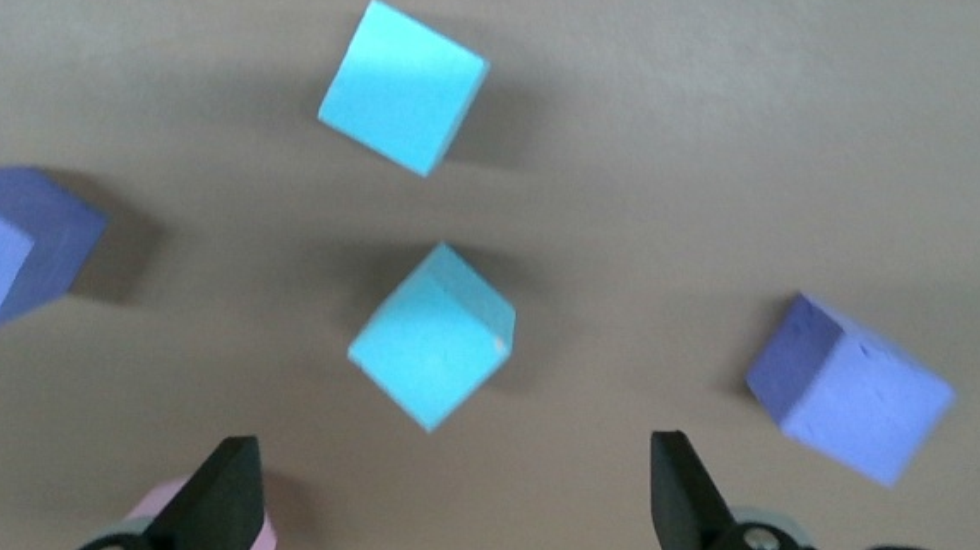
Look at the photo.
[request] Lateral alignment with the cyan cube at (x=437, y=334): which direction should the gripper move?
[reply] Left.
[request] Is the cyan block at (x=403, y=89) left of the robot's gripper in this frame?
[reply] Yep.
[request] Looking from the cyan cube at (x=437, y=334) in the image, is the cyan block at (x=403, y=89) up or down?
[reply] Up.
